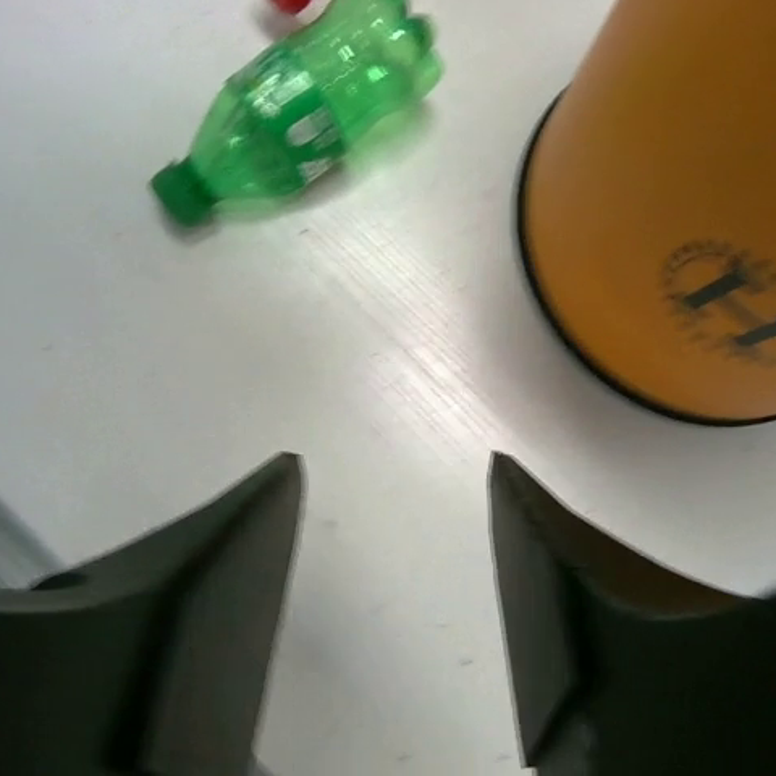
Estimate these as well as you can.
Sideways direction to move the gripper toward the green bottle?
left
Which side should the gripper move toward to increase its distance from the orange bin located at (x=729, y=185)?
left
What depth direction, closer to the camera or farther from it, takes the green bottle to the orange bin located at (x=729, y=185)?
closer
